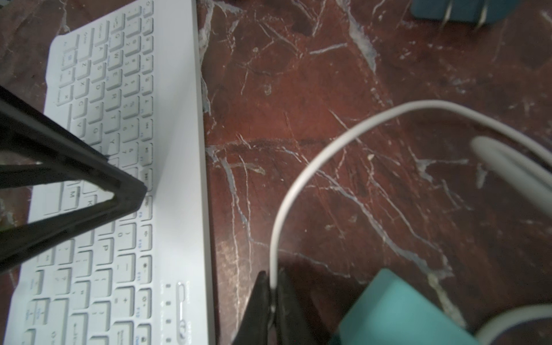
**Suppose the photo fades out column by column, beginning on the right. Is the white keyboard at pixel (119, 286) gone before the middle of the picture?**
No.

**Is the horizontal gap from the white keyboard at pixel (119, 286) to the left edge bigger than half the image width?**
No.

